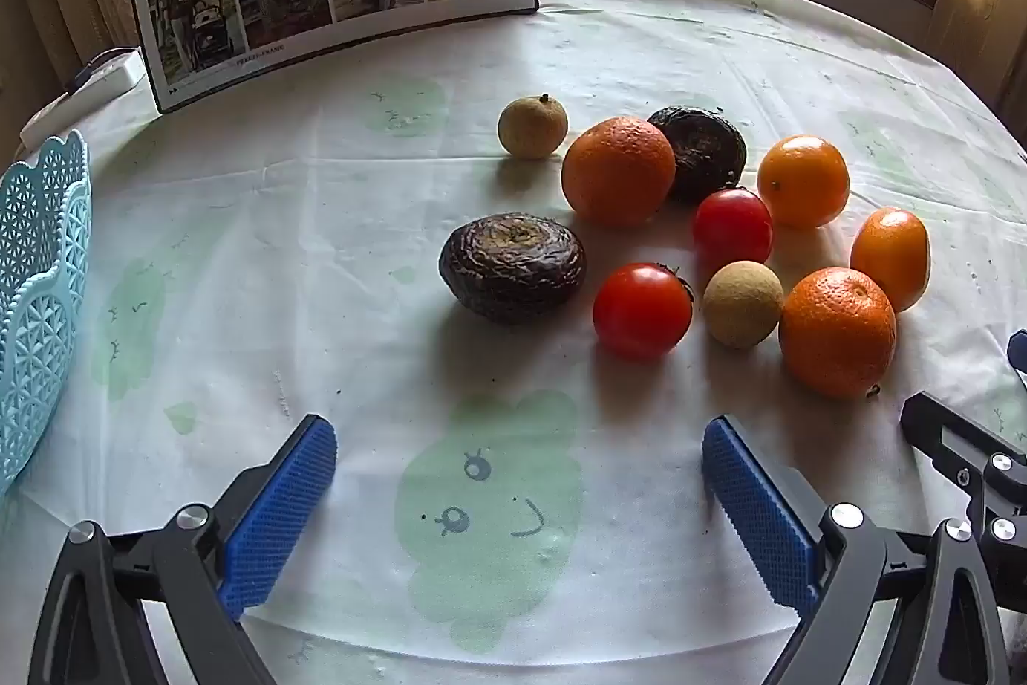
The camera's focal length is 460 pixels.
The dark wrinkled fruit at (510, 267) is roughly 1.5 inches across.
The estimated depth of the dark wrinkled fruit at (510, 267) from the camera is 4.7 inches.
